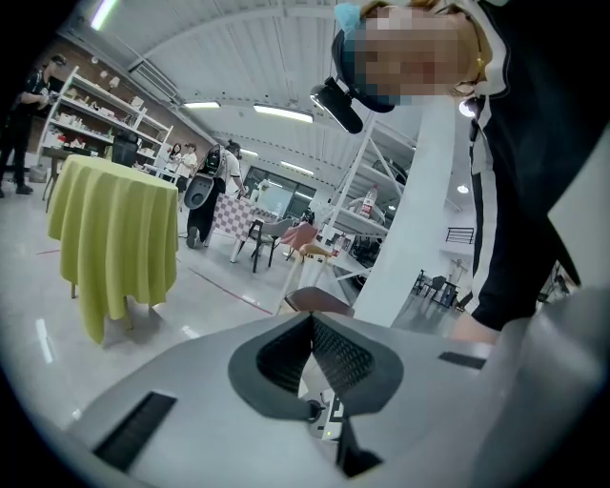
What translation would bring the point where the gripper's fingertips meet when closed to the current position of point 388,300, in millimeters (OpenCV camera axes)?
(561, 363, 809)

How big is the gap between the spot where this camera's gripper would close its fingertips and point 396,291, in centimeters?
104.1

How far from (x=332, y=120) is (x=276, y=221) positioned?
7.473 ft

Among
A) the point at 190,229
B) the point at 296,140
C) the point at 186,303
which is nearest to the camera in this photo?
the point at 186,303

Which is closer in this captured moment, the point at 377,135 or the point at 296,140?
the point at 377,135

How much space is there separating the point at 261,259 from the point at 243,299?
1.229m

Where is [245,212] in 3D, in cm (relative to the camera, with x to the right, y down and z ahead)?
(-77.9, -37.9, 164.5)

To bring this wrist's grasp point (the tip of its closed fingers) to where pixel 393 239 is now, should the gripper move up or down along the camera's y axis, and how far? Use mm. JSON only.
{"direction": "up", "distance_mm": 78}

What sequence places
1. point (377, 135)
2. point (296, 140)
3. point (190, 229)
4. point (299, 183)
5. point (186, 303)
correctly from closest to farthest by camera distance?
point (186, 303) < point (377, 135) < point (190, 229) < point (296, 140) < point (299, 183)

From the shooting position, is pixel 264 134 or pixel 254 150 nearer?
pixel 264 134

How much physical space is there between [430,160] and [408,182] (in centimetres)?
25.0

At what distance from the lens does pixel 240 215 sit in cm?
165.8

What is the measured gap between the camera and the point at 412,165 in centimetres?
99.8

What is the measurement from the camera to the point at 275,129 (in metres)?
3.279

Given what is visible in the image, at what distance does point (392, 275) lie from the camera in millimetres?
926

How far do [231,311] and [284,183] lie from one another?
194.78 inches

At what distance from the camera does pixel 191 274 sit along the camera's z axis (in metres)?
1.069

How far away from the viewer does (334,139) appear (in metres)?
2.978

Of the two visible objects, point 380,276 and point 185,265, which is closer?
point 380,276

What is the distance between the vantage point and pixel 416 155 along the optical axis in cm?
97.3

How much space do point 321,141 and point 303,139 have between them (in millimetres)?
542

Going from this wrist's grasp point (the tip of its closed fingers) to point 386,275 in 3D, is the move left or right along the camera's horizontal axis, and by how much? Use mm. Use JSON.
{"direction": "right", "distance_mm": 551}

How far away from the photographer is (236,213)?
166.5 cm

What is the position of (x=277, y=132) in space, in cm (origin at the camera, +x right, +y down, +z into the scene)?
(-89.6, -314.0, 345.4)

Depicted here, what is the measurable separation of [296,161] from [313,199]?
1.454 metres

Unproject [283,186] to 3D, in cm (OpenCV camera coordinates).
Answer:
(-95.5, -210.9, 507.2)

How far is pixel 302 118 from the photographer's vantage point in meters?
2.120
